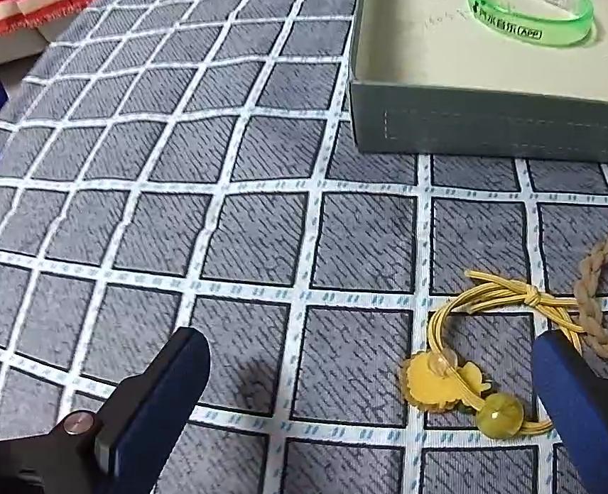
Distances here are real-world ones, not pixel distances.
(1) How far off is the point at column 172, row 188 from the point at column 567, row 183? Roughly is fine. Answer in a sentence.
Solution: The distance is about 159 millimeters.
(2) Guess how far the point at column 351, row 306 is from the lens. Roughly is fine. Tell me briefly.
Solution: Roughly 137 millimeters from the viewpoint.
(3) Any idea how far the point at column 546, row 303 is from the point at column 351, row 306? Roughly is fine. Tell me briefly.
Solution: roughly 62 millimeters
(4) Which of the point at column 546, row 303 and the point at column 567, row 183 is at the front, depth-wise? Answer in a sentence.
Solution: The point at column 546, row 303 is in front.
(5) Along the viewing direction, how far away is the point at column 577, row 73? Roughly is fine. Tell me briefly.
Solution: 173 millimeters or so.
